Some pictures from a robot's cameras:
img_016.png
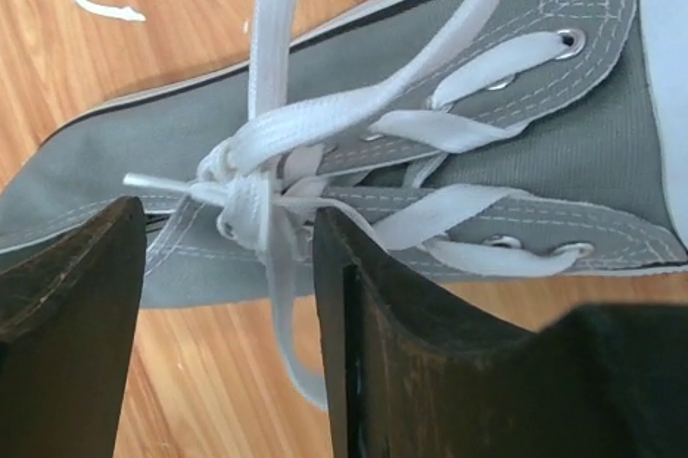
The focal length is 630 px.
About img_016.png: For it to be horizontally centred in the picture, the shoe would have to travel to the left.
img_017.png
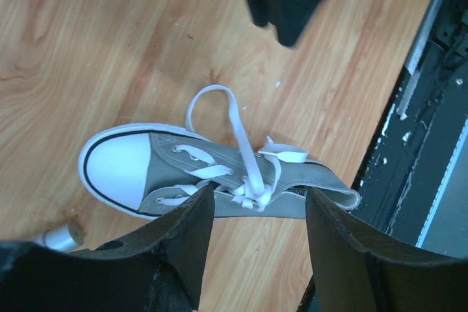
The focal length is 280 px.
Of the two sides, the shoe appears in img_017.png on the left.
